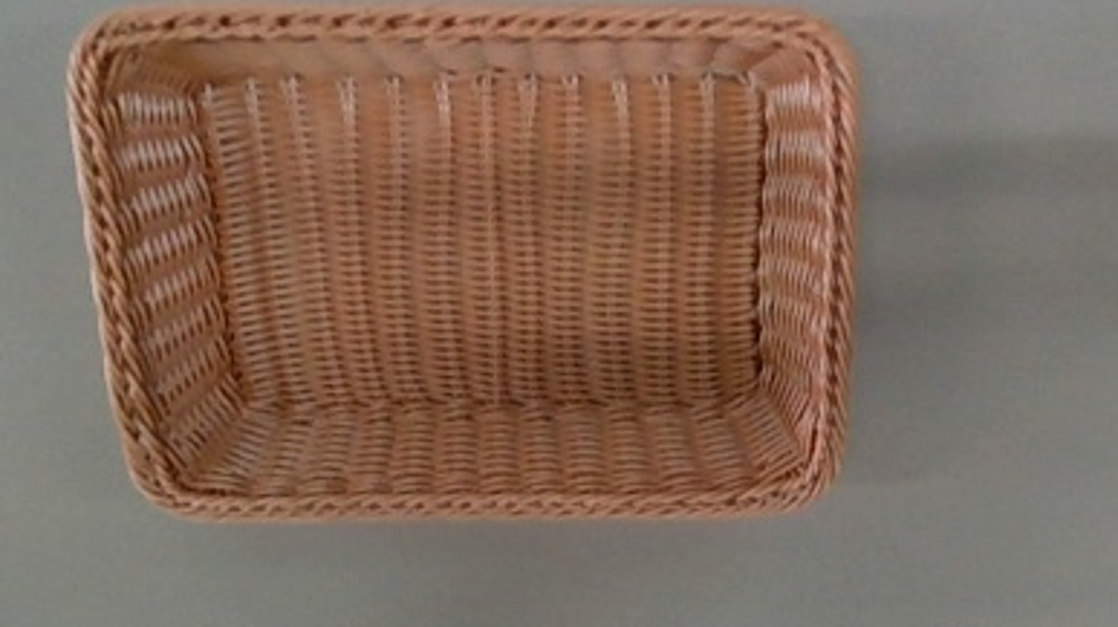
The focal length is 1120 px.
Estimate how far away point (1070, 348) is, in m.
0.588
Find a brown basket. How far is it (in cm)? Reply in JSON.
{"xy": [472, 264], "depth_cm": 56.2}
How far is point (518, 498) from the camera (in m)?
0.532
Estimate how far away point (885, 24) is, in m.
0.540
